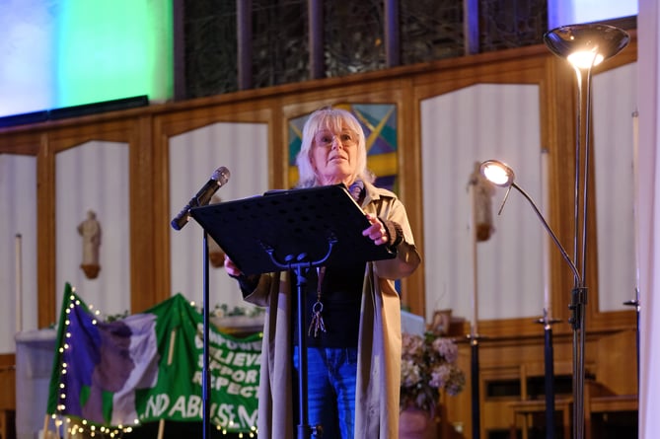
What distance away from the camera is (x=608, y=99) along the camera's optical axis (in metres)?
9.32

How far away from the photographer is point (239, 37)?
1130 centimetres

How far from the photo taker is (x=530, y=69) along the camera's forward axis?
9.68 m

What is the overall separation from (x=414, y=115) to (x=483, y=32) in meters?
0.69

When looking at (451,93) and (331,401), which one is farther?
(451,93)

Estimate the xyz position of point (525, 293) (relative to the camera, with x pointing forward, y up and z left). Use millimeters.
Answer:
(9472, -412, -1087)

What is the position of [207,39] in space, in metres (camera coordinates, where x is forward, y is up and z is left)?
(11.53, 1.22, 0.83)

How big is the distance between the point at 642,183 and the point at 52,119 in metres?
8.25

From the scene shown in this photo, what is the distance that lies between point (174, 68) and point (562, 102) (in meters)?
3.10

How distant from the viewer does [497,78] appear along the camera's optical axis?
9803mm

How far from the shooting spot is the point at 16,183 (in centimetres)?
1181

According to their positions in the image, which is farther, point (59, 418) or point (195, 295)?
point (195, 295)

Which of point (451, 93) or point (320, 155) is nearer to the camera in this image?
point (320, 155)

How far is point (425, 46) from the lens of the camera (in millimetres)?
10502

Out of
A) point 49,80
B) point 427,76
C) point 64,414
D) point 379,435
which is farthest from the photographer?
point 49,80

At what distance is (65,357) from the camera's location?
8.65m

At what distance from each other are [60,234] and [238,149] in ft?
4.93

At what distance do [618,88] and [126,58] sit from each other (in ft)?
12.4

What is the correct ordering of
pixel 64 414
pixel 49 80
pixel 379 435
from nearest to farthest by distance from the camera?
pixel 379 435 → pixel 64 414 → pixel 49 80

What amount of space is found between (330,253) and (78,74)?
308 inches

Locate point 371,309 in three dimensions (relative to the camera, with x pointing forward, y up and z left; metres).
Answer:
(4.69, -0.25, -0.11)

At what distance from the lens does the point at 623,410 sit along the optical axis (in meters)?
8.34

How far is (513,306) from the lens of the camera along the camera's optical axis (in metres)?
9.52
